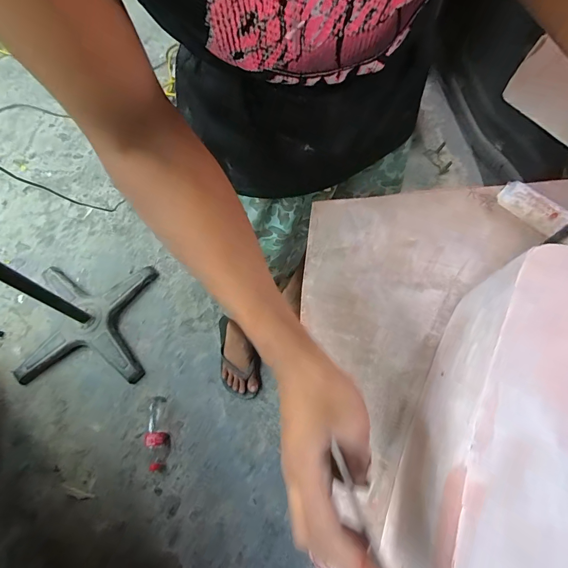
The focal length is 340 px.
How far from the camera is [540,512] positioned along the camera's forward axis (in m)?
0.233

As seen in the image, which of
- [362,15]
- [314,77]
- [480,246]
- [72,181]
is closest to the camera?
[362,15]

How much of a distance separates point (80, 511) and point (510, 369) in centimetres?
117.8

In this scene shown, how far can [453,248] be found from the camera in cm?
45.5

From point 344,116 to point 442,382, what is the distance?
1.058ft

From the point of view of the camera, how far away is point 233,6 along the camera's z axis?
0.220 meters

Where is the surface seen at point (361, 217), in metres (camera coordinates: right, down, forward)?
(0.108, -0.091, 0.473)

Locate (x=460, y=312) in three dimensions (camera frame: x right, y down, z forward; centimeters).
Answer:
(20.1, 3.3, 39.1)

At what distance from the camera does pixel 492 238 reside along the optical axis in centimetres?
46.3

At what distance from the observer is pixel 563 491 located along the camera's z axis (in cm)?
23.6

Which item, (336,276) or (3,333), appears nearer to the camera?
(336,276)

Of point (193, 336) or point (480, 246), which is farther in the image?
point (193, 336)

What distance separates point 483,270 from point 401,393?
19.6cm

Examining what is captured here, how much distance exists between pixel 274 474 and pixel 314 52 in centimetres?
104.0

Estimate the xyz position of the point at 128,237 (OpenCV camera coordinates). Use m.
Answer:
(-0.586, -0.174, 1.294)

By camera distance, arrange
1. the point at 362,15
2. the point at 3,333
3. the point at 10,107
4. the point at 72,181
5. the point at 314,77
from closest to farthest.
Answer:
1. the point at 362,15
2. the point at 314,77
3. the point at 3,333
4. the point at 72,181
5. the point at 10,107

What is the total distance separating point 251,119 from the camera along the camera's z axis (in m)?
0.405

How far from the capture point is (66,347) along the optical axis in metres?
1.123

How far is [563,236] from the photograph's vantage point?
1.421 ft

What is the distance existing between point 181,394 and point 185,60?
0.950 meters

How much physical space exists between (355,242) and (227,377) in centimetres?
76.6

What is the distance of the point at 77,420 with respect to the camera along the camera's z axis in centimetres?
106.9

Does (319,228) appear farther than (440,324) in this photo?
Yes
